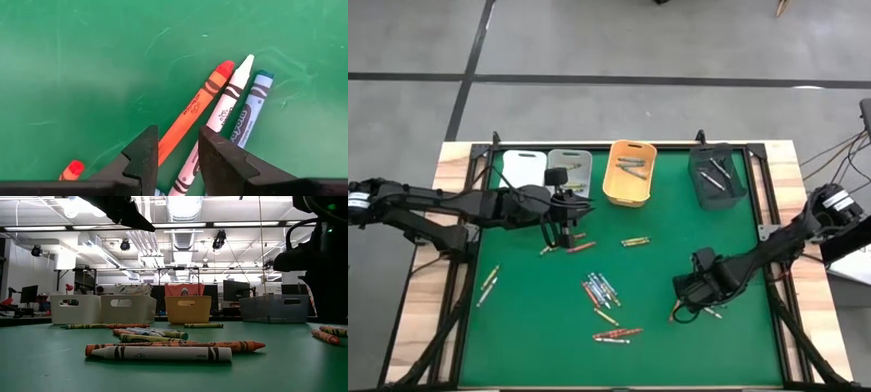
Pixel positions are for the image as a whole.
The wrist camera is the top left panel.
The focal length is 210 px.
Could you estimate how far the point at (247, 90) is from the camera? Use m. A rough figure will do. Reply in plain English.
The depth of the point at (247, 90) is 0.12 meters.
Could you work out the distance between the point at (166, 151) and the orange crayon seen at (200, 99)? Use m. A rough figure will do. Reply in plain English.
Between the point at (166, 151) and the orange crayon seen at (200, 99), the distance is 0.03 meters.
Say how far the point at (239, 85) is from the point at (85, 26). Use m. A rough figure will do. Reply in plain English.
As the crow flies, the point at (239, 85) to the point at (85, 26) is 0.09 meters.
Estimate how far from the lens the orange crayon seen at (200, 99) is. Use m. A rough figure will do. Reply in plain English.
Relative to the camera, the orange crayon seen at (200, 99) sits at a depth of 0.12 meters.
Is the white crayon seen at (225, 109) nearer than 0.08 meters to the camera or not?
no
